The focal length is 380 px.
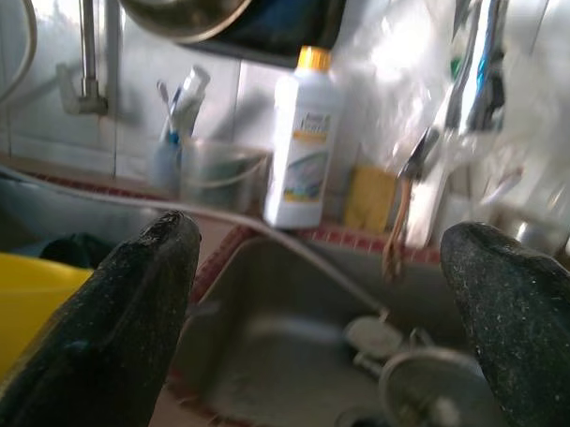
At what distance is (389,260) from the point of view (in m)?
0.510

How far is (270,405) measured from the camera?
16.98 inches

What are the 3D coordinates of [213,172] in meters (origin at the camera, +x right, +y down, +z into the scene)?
(-0.091, -0.052, 0.481)

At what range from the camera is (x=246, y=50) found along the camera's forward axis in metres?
0.515

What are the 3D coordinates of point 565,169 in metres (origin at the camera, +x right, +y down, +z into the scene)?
(0.362, -0.056, 0.481)

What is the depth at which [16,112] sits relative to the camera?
2.034 ft

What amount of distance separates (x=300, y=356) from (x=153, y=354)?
0.474m

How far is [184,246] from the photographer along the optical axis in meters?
0.087

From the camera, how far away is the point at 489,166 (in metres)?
0.445

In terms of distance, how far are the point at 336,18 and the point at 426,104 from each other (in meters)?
0.162

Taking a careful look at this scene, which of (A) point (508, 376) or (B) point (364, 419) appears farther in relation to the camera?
(B) point (364, 419)

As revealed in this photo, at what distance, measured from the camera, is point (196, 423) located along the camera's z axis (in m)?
0.208

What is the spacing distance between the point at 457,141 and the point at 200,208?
1.040ft

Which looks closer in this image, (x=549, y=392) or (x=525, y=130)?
(x=549, y=392)

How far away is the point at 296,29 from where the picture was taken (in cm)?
48.0

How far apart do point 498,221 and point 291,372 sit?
1.137ft

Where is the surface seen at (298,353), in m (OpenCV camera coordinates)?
(0.019, 0.191, 0.516)

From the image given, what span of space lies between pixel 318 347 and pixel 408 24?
1.498 ft

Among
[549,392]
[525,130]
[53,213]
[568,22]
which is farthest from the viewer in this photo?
[53,213]

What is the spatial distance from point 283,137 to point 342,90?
9.3 centimetres

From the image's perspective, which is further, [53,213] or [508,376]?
[53,213]

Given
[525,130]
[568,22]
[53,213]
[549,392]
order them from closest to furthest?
[549,392] < [525,130] < [568,22] < [53,213]

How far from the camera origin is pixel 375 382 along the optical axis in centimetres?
48.3
